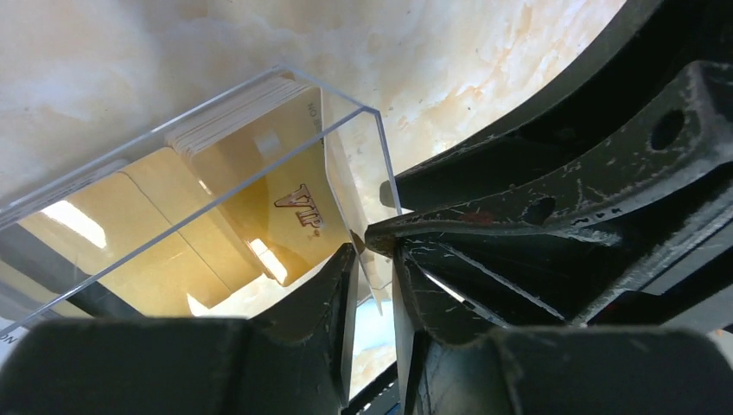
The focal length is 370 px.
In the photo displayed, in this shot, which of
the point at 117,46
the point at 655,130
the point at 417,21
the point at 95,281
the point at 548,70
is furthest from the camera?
the point at 548,70

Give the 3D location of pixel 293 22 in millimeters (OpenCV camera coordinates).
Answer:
(-33, -76, 153)

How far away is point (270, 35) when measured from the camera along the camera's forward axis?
0.150 metres

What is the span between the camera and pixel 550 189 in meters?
0.096

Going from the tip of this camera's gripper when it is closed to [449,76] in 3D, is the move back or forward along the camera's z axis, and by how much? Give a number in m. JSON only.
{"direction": "forward", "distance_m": 0.074}

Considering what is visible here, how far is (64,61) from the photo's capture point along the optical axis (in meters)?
0.117

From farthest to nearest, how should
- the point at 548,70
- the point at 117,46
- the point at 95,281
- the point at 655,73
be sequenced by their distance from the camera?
1. the point at 548,70
2. the point at 95,281
3. the point at 117,46
4. the point at 655,73

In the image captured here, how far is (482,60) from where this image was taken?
23.3 cm

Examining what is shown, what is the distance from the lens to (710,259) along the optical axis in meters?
0.083

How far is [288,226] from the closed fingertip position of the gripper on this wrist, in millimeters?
40

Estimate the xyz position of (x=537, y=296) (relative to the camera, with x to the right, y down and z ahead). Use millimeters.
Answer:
(53, 29, 120)

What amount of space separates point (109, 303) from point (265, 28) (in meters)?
0.132

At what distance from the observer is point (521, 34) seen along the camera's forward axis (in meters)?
0.242

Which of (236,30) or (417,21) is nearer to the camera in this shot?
(236,30)

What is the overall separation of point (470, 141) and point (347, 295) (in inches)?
2.83

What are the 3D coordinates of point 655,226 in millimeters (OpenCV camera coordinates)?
(61, 4, 79)

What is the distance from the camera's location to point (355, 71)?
0.183 m

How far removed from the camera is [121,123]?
135mm

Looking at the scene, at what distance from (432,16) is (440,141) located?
0.263ft

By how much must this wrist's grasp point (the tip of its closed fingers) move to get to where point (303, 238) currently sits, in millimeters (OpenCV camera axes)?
(-31, -6, 19)

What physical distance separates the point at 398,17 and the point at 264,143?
0.319ft

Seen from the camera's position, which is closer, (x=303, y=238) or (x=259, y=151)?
(x=259, y=151)

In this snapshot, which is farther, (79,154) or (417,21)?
(417,21)

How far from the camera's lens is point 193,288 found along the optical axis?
0.176 m

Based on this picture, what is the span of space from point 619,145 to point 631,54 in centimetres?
3.5

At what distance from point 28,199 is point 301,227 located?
9.7cm

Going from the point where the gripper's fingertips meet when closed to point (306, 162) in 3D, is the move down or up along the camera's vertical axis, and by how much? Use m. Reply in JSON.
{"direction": "up", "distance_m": 0.037}
